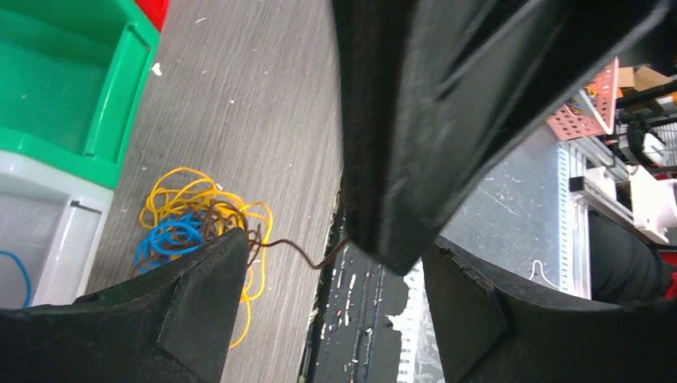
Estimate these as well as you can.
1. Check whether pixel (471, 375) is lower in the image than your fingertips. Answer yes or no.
Yes.
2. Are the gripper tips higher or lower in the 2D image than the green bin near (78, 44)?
Lower.
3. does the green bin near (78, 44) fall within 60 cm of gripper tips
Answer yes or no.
Yes.
